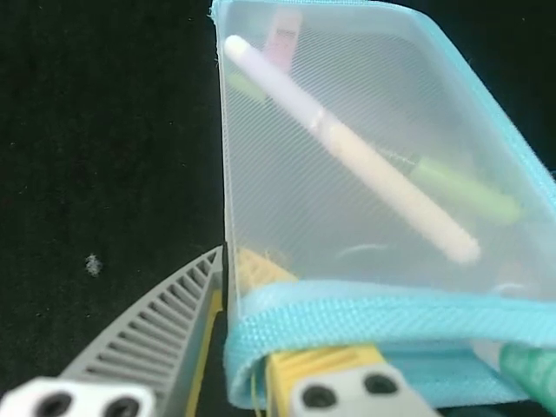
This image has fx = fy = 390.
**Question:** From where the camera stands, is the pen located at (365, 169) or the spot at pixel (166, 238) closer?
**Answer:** the pen located at (365, 169)

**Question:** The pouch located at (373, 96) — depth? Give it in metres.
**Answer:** roughly 0.227 m

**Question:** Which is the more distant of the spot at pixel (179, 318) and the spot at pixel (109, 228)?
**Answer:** the spot at pixel (109, 228)

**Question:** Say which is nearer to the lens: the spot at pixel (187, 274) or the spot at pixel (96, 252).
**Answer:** the spot at pixel (187, 274)

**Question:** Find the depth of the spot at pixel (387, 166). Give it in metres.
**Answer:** roughly 0.202 m

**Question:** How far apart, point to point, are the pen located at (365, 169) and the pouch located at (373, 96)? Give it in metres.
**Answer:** roughly 0.054 m

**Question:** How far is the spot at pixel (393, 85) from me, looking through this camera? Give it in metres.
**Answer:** roughly 0.231 m

